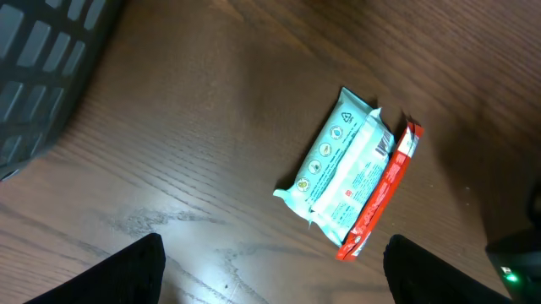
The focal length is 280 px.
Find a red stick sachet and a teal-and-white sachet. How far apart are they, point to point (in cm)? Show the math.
Red stick sachet: pixel (381, 198), depth ≈ 26.5 cm
Teal-and-white sachet: pixel (343, 165), depth ≈ 25.3 cm
Difference in the image plane ≈ 5.2 cm
Depth difference = 26.5 - 25.3 = 1.2 cm
Total distance = √(difference in the image plane² + depth difference²) = √(5.2² + 1.2²) = 5.3 cm
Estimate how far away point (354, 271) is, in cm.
29.3
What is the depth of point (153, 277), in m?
0.090
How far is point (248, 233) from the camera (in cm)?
27.4
